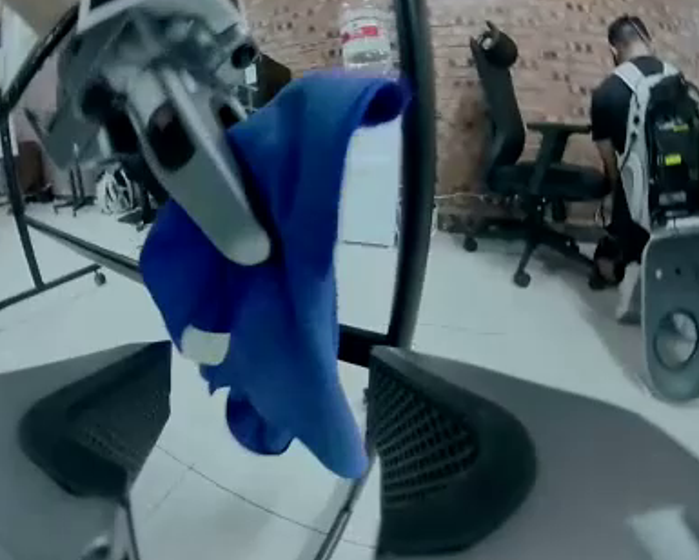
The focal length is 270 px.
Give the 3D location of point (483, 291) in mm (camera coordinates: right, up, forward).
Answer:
(500, -55, 1060)

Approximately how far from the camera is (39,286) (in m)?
0.628

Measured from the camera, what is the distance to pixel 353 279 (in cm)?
113.6

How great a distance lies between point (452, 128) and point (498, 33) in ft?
1.788

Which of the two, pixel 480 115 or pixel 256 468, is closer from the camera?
pixel 256 468

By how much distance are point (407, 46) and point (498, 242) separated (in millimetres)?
1545

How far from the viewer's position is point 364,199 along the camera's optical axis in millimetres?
1339

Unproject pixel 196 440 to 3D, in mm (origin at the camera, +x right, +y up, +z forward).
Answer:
(-279, -339, 483)

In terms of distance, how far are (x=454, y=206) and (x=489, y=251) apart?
366 mm

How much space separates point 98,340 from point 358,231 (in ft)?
3.960

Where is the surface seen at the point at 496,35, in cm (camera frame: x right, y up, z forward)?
(76.4, 104.0, 96.9)

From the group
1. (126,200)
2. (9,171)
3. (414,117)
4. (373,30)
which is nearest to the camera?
(414,117)

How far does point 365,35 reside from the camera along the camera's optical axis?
100.8 centimetres

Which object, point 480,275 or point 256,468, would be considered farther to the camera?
point 480,275

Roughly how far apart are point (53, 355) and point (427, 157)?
1022 mm

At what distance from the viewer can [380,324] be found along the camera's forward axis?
2.915 ft

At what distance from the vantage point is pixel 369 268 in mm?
1224

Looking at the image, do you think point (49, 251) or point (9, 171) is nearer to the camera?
point (9, 171)

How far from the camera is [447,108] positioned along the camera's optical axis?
1381 mm

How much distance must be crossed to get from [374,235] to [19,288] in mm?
1811

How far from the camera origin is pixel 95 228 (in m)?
1.614

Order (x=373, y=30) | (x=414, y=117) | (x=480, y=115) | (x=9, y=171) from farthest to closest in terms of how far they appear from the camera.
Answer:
(x=480, y=115) > (x=373, y=30) > (x=9, y=171) > (x=414, y=117)

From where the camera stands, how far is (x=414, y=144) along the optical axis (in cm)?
16.4
